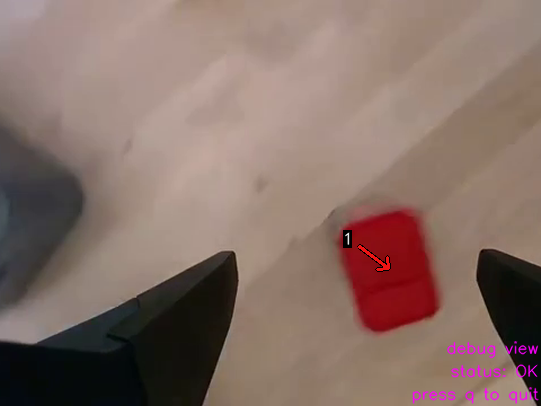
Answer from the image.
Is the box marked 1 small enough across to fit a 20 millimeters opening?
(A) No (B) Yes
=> A
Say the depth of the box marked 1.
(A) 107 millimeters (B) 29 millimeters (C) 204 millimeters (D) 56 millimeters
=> C
